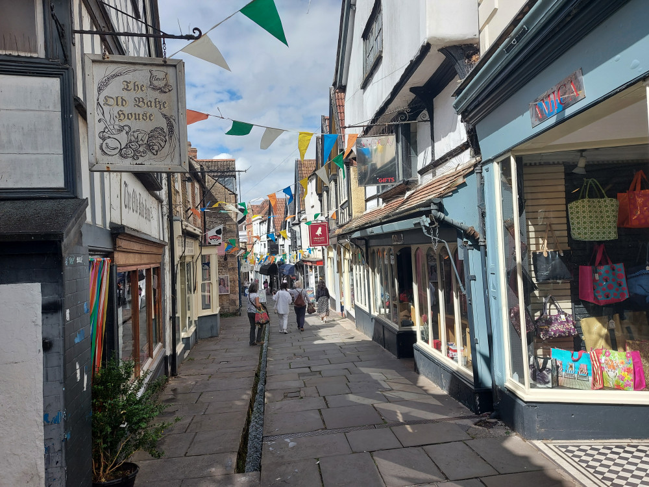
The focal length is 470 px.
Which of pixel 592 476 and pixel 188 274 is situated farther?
pixel 188 274

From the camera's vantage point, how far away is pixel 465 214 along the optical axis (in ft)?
21.3

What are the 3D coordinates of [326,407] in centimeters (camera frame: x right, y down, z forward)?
(3, 242, 698)

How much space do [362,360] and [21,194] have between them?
7757 mm

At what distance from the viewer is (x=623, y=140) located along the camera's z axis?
5.13m

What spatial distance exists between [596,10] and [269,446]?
537cm

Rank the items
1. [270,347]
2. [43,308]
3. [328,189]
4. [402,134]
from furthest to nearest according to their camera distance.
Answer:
[328,189], [270,347], [402,134], [43,308]

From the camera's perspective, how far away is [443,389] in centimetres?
744

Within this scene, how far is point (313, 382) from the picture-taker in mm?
8641

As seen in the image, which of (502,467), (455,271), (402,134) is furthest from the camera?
(402,134)

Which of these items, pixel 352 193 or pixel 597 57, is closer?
pixel 597 57

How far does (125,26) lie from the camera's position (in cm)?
716

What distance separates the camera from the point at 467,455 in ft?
16.1

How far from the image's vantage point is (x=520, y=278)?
18.1 ft

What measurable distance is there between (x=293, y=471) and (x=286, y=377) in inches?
171

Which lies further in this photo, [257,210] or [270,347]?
[257,210]

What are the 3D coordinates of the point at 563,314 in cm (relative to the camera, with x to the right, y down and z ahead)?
(279, 83, 553)

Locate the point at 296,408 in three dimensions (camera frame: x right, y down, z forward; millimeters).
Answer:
(-409, 2451, 7023)

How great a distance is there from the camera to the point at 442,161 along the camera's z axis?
7.86 meters

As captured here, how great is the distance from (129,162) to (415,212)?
387 cm

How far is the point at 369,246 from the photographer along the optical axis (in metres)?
13.2

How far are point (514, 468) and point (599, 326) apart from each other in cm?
201

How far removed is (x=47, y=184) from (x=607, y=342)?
234 inches
